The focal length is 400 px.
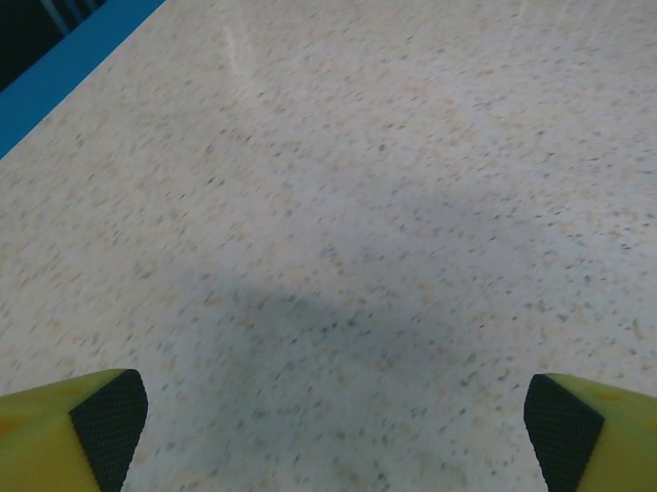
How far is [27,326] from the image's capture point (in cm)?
18.8

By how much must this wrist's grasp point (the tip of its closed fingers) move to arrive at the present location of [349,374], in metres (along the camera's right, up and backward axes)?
(0.008, -0.021, -0.077)

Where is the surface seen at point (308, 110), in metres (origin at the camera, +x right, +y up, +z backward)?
(-0.013, 0.088, -0.258)

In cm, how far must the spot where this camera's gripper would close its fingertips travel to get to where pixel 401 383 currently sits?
8.3

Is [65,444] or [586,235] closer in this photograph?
[65,444]

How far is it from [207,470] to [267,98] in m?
0.217

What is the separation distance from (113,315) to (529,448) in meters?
0.189

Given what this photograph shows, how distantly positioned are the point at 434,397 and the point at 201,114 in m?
0.218

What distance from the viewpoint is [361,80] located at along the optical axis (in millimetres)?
271

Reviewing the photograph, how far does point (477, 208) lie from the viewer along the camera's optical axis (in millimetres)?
212

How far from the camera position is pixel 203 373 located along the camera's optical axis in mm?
173

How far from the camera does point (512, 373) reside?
16.7 cm

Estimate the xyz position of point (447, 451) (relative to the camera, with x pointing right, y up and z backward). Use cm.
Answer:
(4.6, -8.0, -15.3)

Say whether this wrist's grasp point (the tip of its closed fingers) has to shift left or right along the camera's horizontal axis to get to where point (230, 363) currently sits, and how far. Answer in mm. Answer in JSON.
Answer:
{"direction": "left", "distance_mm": 44}

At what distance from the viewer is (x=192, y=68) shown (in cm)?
28.7

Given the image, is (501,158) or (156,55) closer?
(501,158)

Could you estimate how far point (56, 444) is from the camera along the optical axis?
0.066 meters

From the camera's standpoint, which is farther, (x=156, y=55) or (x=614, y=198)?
(x=156, y=55)

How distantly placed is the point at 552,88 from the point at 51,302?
1.042 feet

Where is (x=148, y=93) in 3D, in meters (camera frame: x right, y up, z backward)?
(-0.125, 0.105, -0.275)

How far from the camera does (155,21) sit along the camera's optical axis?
12.72 inches

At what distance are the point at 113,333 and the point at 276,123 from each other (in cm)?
15.2

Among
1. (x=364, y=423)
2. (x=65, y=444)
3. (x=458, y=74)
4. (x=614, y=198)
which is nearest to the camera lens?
(x=65, y=444)

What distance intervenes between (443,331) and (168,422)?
123mm

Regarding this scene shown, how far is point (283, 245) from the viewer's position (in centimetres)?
20.5

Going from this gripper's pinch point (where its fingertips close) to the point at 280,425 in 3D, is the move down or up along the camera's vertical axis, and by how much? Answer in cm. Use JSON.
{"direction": "down", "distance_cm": 3.9}

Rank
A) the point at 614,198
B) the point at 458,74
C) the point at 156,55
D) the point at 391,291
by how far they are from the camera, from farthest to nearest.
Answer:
1. the point at 156,55
2. the point at 458,74
3. the point at 614,198
4. the point at 391,291
